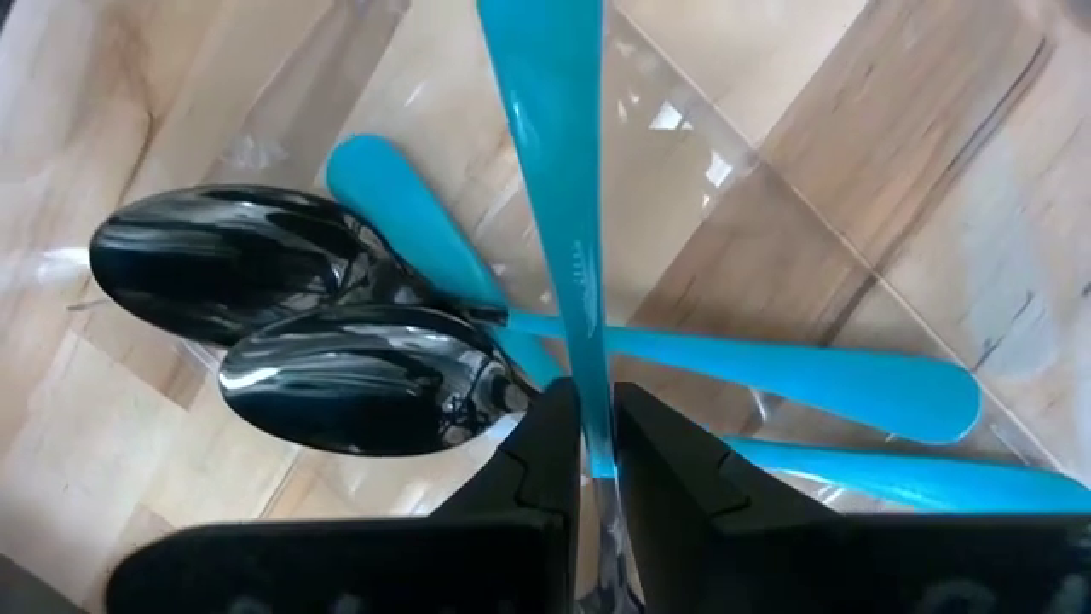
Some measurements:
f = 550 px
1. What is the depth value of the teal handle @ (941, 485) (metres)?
0.132 metres or so.
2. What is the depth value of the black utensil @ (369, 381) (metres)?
0.127 metres or so.
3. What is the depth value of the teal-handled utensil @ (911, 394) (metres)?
0.128 metres or so.
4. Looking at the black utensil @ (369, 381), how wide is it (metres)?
Maybe 0.036 metres.
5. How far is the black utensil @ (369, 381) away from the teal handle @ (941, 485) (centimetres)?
It's about 13.9 centimetres.
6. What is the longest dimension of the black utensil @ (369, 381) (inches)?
It's 2.7 inches long.
